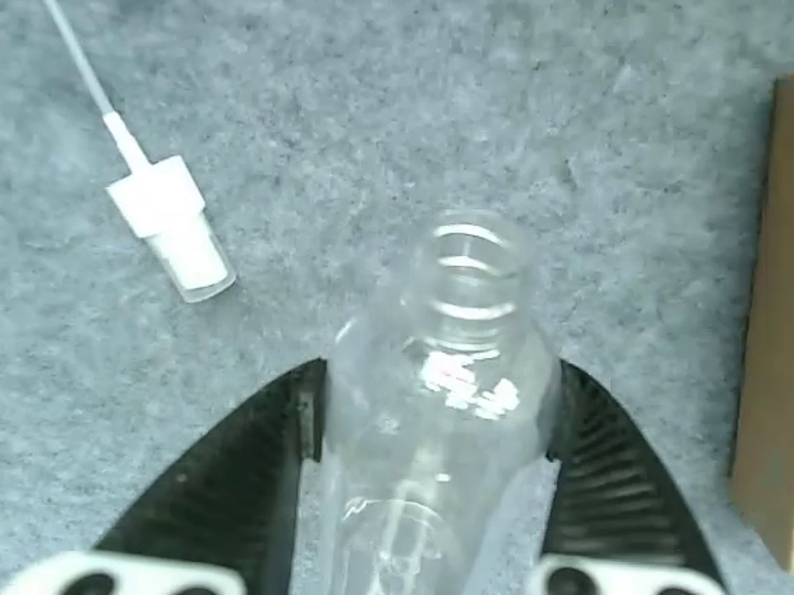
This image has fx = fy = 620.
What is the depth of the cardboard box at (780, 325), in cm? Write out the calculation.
Real size ≈ 15.1 cm
Opposite edges: (780, 80), (780, 565)
Apparent size = 565 - 80 = 485 px
Distance = focal length × real size / apparent size = 620 × 15.1 / 485 = 19.3 cm
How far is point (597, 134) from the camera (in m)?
0.186
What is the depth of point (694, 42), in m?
0.176
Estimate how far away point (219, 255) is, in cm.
19.4
